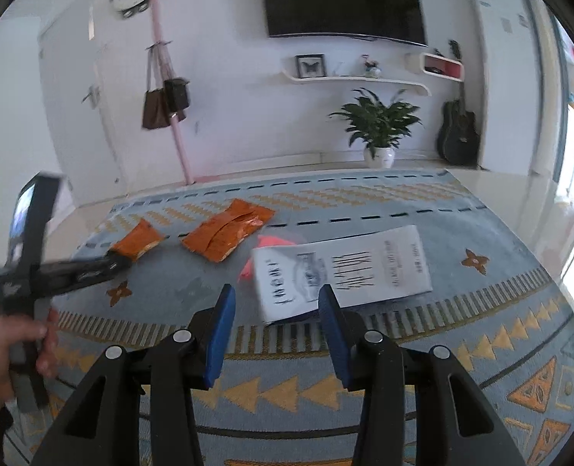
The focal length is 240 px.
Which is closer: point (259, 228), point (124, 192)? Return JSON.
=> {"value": "point (259, 228)"}
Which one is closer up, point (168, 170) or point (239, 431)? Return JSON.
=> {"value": "point (239, 431)"}
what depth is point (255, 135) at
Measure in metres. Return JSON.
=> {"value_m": 1.468}
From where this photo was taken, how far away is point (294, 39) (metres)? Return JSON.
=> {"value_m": 1.096}
